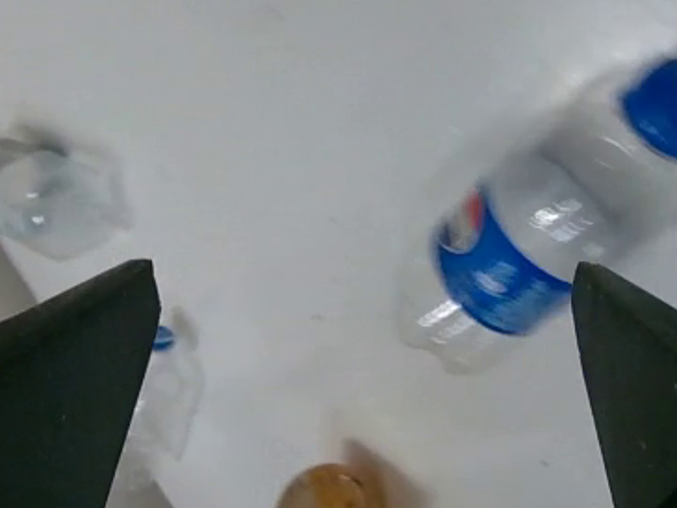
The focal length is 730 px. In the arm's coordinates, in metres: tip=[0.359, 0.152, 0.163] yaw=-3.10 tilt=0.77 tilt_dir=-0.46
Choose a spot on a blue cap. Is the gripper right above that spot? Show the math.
Blue cap: pixel (674, 108)
Going straight down, the gripper lands at: (624, 101)
Gap right in the picture ≈ 0.014 m
Gap up in the picture ≈ 0.001 m
Picture right, in the arm's axes = (cos(yaw), sin(yaw)) = (cos(-3.10), sin(-3.10)) = (-0.999, -0.042)
Picture up, in the arm's axes = (-sin(yaw), cos(yaw)) = (0.042, -0.999)
Move = gap right × picture right + gap up × picture up = 0.014 × (-0.999, -0.042) + 0.001 × (0.042, -0.999) = (-0.014, -0.002) m
New position = tip + move = (0.359, 0.152) + (-0.014, -0.002) = (0.345, 0.150) m
Length of the move = √((-0.014)² + (-0.002)²) = 0.014 m
Lined up (within 0.02 m)? 0.014 < 0.02, so yes
